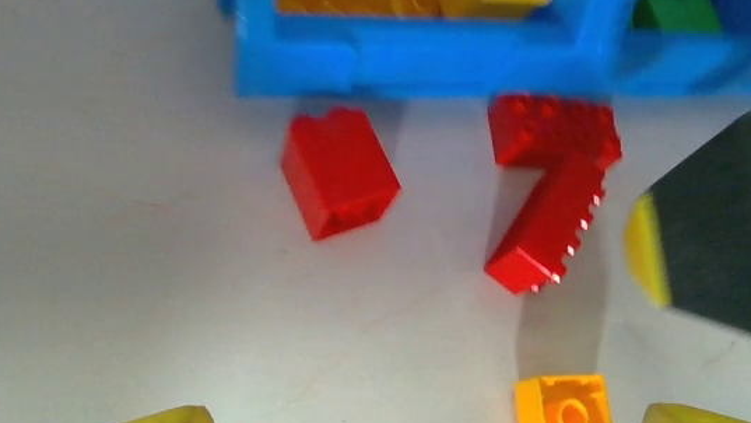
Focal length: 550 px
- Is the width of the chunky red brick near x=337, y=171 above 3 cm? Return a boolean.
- true
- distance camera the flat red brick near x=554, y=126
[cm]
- 27 cm
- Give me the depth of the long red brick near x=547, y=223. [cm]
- 23 cm
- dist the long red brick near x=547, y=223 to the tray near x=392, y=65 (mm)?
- 93 mm
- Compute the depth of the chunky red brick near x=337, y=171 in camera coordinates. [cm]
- 20 cm
